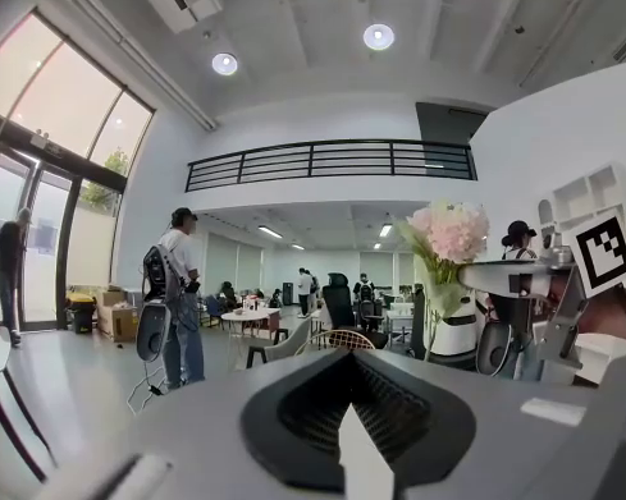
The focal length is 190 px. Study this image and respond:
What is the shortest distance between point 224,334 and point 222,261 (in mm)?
2685

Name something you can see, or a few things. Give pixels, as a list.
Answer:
- flowers (447, 232)

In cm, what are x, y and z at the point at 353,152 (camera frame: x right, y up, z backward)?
(74.3, 189.4, -346.5)

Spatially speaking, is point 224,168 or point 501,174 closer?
point 501,174

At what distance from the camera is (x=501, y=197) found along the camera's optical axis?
203.2cm

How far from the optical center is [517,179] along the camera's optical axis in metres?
1.652

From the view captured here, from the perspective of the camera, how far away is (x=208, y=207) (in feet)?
12.961

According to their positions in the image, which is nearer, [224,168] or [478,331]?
[478,331]

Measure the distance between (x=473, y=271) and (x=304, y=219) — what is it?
4.824 m

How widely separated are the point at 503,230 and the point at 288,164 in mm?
3975

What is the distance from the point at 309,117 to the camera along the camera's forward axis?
3844 millimetres

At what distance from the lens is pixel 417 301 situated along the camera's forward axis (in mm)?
2174

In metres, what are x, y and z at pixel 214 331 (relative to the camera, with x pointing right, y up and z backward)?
(-2.313, -1.848, -4.144)

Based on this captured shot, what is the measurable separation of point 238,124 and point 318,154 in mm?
2395

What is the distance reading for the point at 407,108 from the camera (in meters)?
3.368

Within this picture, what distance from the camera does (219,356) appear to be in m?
2.826

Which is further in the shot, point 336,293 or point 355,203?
point 355,203

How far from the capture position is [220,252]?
5.945 metres
